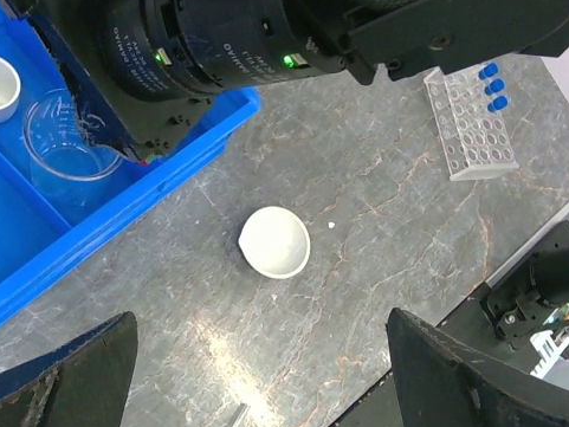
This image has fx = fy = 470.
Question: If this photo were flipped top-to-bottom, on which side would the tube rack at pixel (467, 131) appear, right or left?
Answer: right

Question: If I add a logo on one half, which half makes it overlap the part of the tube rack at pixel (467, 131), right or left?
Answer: right

